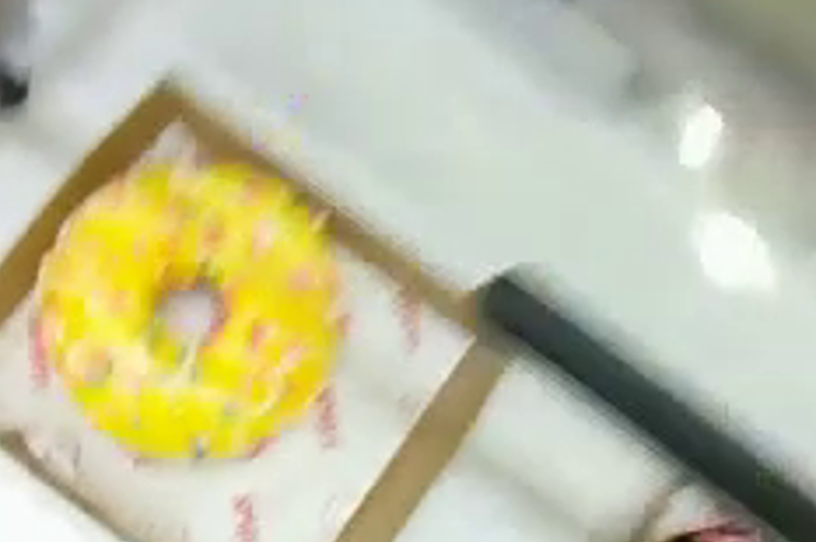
Grasp planning: width of the yellow donut at (190, 333) (centimeters)?
9.0 centimetres

